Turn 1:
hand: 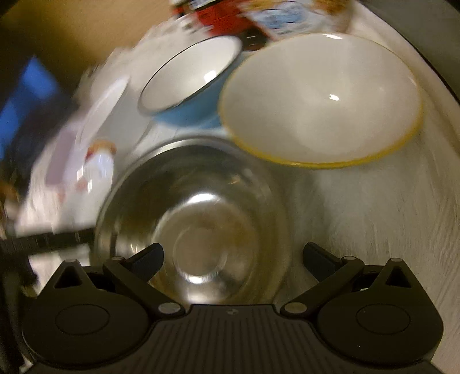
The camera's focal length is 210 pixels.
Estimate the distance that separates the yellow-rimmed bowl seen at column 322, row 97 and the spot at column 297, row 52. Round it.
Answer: Looks like 2 inches.
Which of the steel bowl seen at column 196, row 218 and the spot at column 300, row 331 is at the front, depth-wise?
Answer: The spot at column 300, row 331.
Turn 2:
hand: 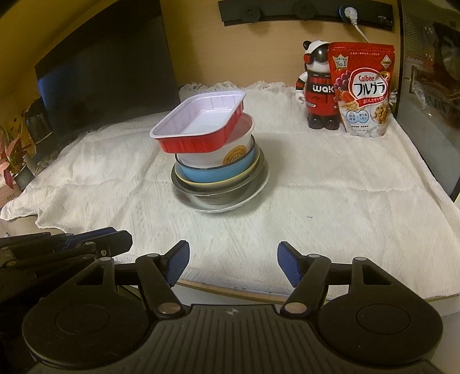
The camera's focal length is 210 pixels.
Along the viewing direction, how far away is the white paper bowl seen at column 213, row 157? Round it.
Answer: The depth is 12 inches.
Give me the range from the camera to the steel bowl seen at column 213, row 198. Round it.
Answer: Approximately 14 inches.
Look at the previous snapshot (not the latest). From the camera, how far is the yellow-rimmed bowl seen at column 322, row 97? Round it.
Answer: The camera is 7 inches from the yellow-rimmed bowl seen at column 322, row 97.
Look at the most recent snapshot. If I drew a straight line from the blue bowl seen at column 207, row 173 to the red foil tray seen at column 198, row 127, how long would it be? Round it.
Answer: 4 inches
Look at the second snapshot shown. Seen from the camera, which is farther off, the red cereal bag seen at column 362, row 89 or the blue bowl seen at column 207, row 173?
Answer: Farther: the red cereal bag
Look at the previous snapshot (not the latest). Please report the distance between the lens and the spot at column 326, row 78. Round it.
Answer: I'd say 7 inches.
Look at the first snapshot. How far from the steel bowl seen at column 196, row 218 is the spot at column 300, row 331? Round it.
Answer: About 5 inches apart.
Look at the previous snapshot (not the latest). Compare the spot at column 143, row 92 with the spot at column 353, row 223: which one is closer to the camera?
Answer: The spot at column 353, row 223 is closest.
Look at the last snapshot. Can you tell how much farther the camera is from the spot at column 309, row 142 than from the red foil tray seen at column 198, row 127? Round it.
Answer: Around 5 inches deeper.
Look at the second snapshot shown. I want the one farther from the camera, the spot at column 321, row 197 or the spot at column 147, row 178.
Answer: The spot at column 147, row 178 is more distant.
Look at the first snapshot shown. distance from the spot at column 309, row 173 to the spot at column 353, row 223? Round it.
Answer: 2 inches
